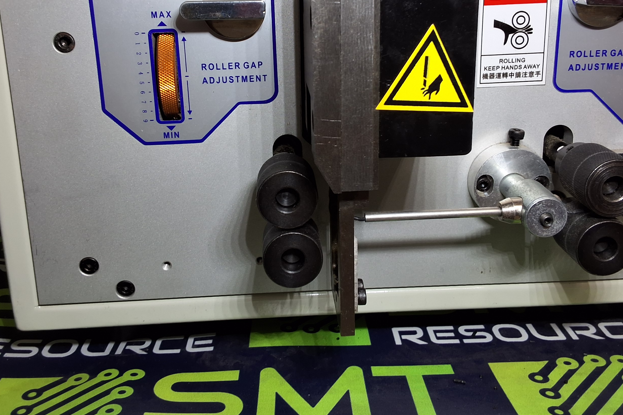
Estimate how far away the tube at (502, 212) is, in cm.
28.0
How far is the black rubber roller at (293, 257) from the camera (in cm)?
27.9
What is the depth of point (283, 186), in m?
0.261
